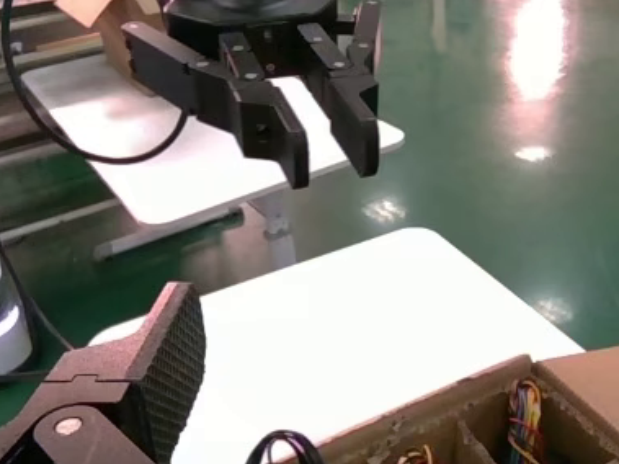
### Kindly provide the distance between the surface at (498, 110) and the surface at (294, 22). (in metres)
2.90

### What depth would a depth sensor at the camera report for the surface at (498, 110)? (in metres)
3.07

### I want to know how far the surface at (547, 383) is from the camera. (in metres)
0.49

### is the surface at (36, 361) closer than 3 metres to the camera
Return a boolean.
True

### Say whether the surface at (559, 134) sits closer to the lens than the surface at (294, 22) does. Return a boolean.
False

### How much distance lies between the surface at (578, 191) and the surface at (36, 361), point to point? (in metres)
1.80

